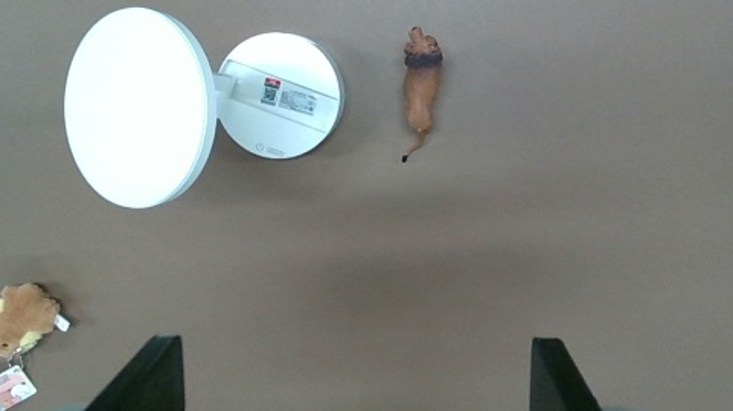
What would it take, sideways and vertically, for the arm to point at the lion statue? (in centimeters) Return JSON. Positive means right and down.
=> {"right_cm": 3.2, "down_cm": -7.1}
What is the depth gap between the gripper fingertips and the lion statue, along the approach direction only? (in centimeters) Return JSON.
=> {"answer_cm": 36.3}
